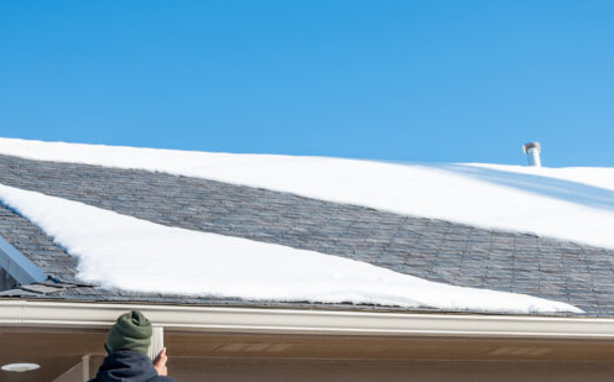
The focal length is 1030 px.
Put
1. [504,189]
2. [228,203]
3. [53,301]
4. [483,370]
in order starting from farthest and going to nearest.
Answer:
[504,189]
[228,203]
[483,370]
[53,301]

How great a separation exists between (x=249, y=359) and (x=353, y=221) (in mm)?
2457

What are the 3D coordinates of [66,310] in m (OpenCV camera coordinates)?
(-0.95, 0.48, 4.16)

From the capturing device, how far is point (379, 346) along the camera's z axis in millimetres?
5089

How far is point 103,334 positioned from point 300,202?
3.50 m

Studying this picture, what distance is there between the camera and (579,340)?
5.30m

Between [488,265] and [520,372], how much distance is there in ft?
3.15

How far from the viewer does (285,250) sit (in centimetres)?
583

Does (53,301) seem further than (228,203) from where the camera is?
No

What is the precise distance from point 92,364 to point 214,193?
3.13m

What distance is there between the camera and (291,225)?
6802 millimetres

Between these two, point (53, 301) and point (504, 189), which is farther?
point (504, 189)

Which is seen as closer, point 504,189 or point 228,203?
point 228,203

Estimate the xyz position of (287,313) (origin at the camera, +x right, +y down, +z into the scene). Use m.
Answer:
(-0.08, 0.54, 4.56)

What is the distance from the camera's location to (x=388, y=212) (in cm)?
792

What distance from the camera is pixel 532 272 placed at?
6313mm

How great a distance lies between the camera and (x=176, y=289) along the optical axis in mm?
4568

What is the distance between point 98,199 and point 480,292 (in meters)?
2.74

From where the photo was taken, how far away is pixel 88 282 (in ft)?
14.8

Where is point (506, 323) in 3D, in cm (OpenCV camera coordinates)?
(99, 66, 504)

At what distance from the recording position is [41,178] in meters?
7.44

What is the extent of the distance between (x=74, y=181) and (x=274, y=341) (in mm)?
3285

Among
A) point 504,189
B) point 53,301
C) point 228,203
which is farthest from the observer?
point 504,189
